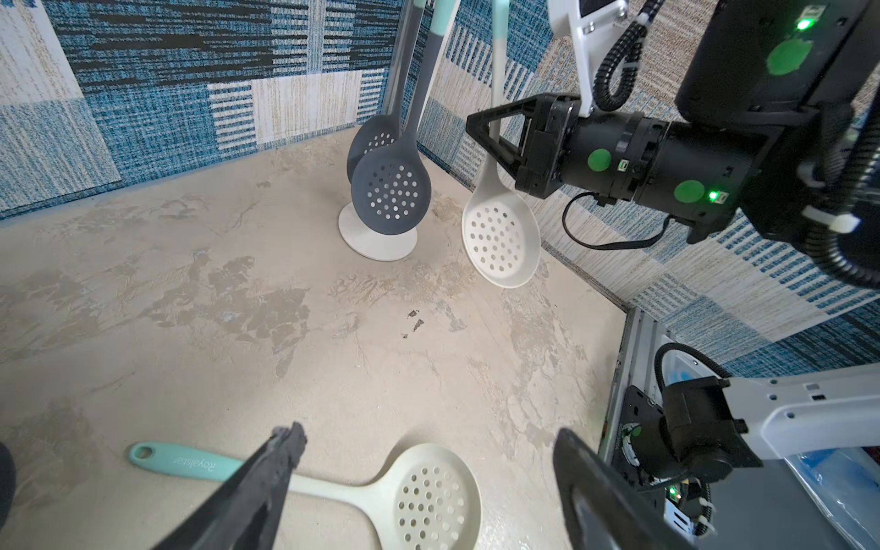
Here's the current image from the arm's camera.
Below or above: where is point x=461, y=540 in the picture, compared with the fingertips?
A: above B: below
B
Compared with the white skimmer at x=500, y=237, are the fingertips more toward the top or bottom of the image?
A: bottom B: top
A
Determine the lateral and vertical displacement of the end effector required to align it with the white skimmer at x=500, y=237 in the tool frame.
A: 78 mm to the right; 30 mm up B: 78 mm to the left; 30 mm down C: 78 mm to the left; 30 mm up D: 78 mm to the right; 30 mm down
D
